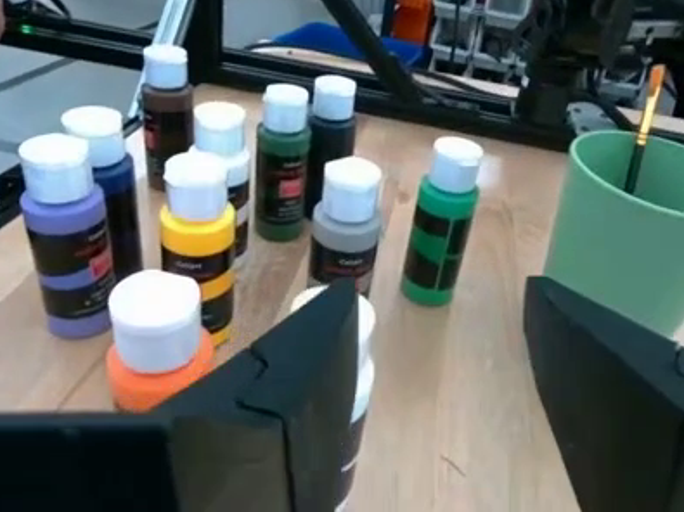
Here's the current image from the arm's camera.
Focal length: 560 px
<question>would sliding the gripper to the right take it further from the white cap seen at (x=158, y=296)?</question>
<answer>yes</answer>
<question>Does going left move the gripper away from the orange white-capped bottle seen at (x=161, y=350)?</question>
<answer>no</answer>
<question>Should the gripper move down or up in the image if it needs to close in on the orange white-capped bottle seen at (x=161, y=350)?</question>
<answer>down</answer>
